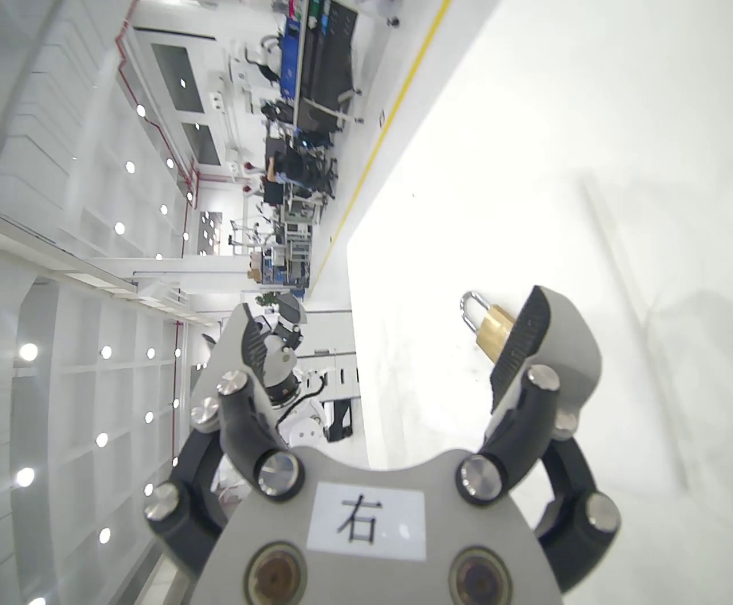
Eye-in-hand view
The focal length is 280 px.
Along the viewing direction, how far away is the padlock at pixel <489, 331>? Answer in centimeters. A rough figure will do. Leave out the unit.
25
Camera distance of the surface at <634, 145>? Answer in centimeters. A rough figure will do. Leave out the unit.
14
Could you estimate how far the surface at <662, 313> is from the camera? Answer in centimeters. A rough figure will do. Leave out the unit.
13
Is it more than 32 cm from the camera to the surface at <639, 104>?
nope
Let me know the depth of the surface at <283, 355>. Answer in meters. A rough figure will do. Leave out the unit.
0.41
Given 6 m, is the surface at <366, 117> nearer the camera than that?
yep
